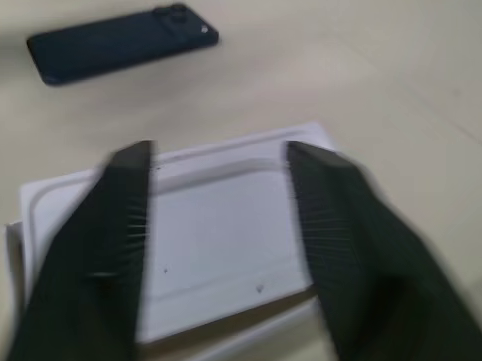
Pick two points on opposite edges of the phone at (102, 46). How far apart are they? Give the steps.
Actual size ≈ 15.0 cm
Edges: (34, 62), (208, 24)
Size in pixels = √((208 − 34)² + (62 − 24)²) = 178 px
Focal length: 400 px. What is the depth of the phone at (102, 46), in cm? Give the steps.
Distance = focal length × actual size / size in pixels = 400 × 15.0 / 178 = 33.7 cm
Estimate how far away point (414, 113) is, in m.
0.263
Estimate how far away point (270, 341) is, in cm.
15.4
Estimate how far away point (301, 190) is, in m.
0.086
